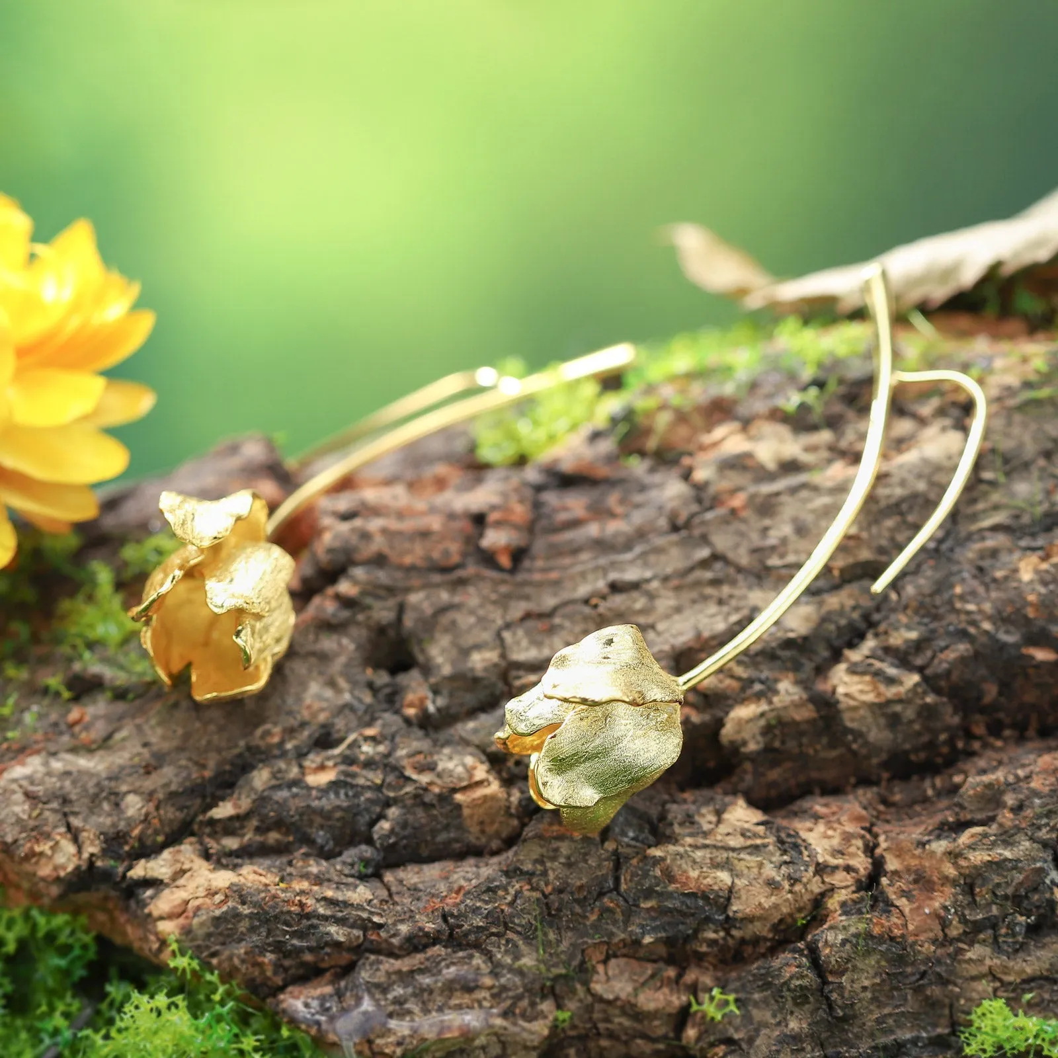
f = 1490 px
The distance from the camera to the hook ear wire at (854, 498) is 11.2 centimeters.
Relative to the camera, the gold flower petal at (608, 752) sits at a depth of 9.6 centimeters.
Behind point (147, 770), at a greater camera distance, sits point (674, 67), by 4.8 centimeters.
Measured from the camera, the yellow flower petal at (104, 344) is 11.9 centimeters away.
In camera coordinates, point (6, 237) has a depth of 11.3 centimeters.
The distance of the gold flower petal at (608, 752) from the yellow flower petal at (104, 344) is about 5.4 centimeters.
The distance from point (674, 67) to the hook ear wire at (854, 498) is 6.3 centimeters.
